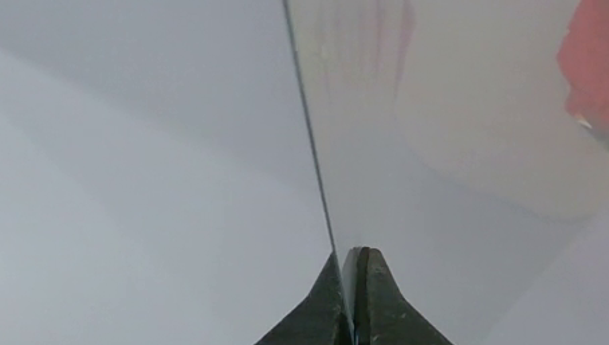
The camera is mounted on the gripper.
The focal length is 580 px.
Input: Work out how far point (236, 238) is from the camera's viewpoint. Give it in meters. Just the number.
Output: 0.745
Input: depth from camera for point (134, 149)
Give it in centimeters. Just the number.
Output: 80.4
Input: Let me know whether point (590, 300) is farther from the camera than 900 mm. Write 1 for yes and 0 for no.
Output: 0
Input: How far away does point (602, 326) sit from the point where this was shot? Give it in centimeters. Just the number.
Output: 63.3
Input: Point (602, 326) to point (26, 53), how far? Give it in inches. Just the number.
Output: 33.6
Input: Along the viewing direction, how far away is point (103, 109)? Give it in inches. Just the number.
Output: 32.6
